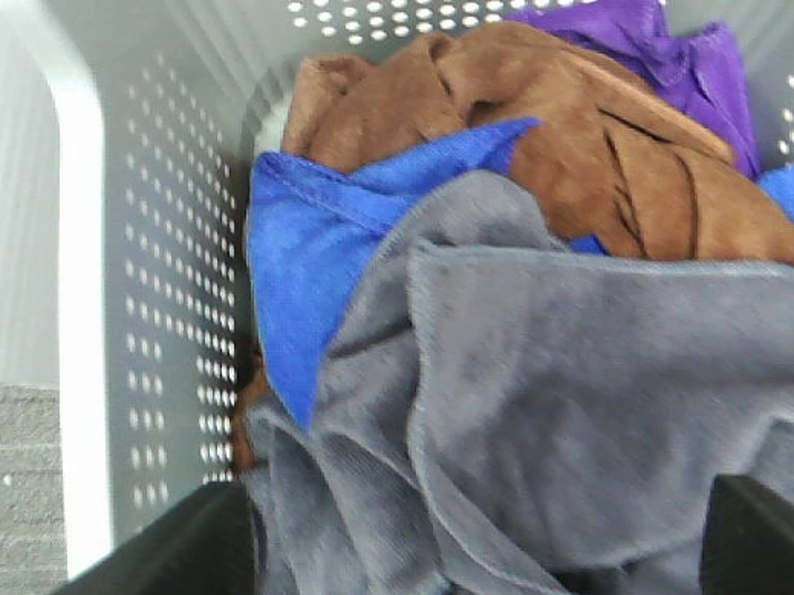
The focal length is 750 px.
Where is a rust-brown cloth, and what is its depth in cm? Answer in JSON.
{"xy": [620, 169], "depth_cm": 30.1}
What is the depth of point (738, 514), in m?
0.106
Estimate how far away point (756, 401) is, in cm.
23.7
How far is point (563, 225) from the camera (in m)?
0.303
